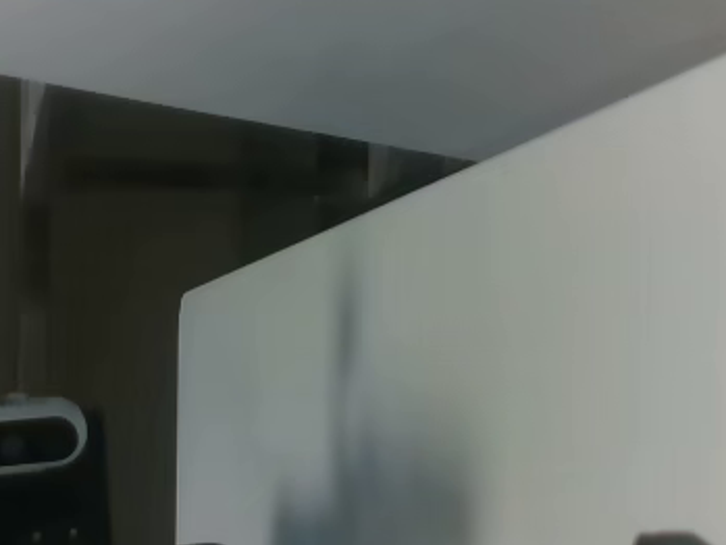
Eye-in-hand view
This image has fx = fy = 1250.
1. How far away from the viewer does point x=514, y=26 sit? I need it in cm. No need to be exact. Digits only.
57
2. Using depth, how far is point x=654, y=412 from point x=165, y=146? I need it in cm. No need to be exact. Digits only.
117
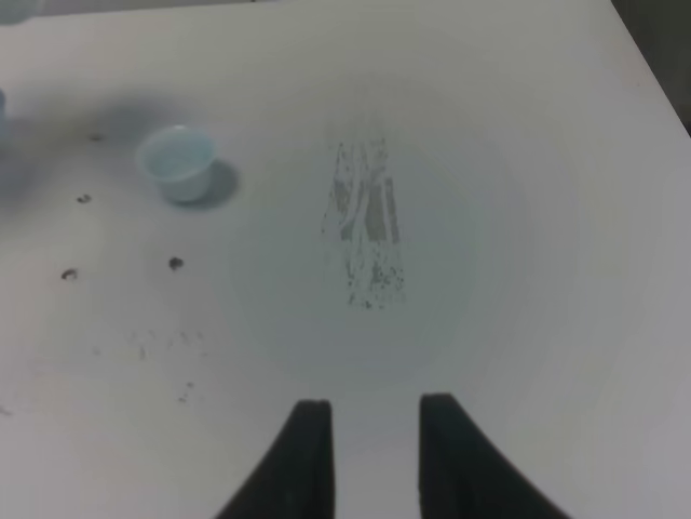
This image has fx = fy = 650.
3. How far away from the viewer does point x=531, y=473 sit? I need it in cm. No need to be exact. Digits only.
36
4. Using depth, how far is point x=228, y=187 from point x=317, y=40? I need it in cm. No need to be exact. Digits only.
21
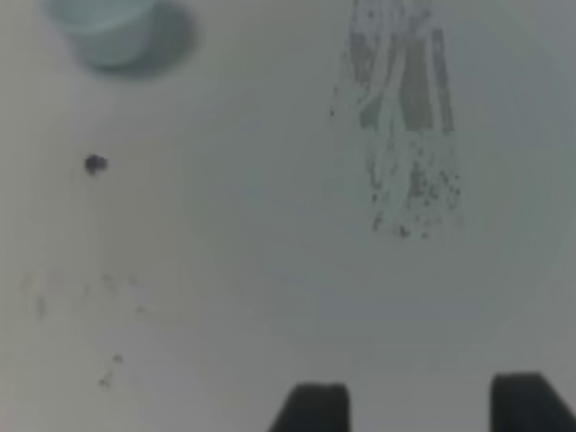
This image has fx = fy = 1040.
5. How far away from the viewer does point x=210, y=68 sit? I need it in cm. No need to be exact. Digits only.
50
6. Using depth, how far is point x=123, y=166 from point x=372, y=422? I need it in cm. No need to be exact. Digits only.
17
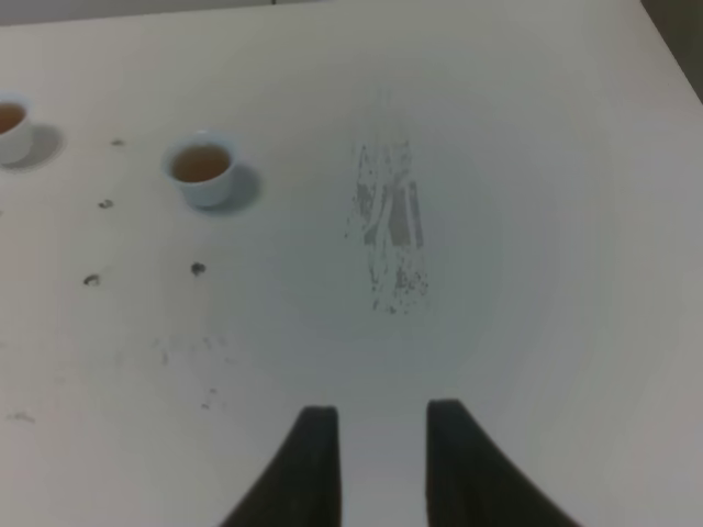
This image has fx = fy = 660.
7. How far away from the viewer does point x=477, y=246 sit? I need it in cm. No need to be exact. Digits only.
47
8. Using depth, how far is point x=434, y=283 from point x=151, y=371? I need it in cm. No need to be exact. Digits only.
19
